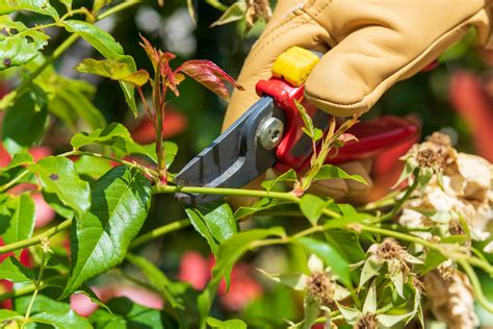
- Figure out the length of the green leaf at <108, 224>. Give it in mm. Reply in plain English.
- At its longest, the green leaf at <108, 224> measures roughly 79 mm.
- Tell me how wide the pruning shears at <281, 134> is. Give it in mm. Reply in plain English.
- The breadth of the pruning shears at <281, 134> is about 62 mm.
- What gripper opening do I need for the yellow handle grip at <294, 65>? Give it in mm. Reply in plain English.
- For the yellow handle grip at <294, 65>, the width is 21 mm.
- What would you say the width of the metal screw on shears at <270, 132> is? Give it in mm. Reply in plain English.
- Measured across, the metal screw on shears at <270, 132> comes to 19 mm.
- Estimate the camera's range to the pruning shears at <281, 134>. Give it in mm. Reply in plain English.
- From the viewpoint of this photo, the pruning shears at <281, 134> is 730 mm away.
